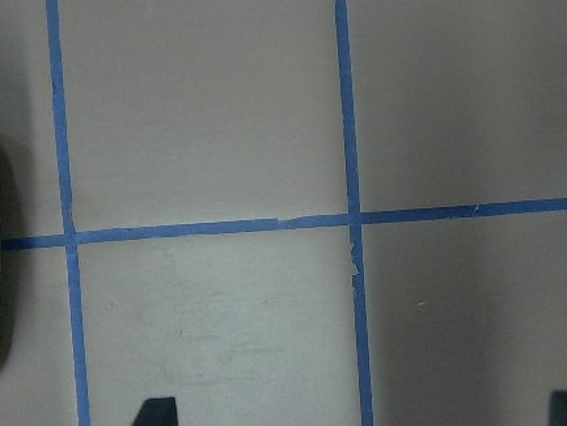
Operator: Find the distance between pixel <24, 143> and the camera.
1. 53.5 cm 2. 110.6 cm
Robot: 1
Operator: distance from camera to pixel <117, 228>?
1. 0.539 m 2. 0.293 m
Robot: 1
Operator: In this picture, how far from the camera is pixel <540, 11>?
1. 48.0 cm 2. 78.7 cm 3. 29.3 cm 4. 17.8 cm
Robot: 1
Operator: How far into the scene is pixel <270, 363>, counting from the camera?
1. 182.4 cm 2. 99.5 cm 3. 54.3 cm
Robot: 3
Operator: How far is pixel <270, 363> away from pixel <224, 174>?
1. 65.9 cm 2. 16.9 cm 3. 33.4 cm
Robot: 2
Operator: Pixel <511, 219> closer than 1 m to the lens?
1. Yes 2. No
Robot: 1
